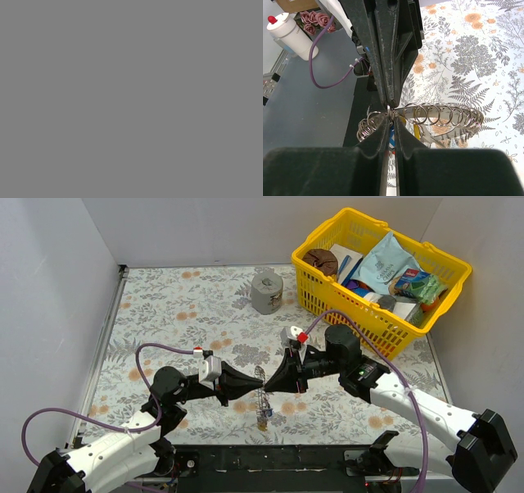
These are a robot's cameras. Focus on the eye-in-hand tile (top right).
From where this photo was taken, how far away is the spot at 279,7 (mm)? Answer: 816
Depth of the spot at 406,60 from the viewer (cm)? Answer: 16.6
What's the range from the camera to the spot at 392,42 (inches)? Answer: 4.9
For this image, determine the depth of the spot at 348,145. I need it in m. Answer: 0.398
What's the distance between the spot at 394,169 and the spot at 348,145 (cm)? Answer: 13.4
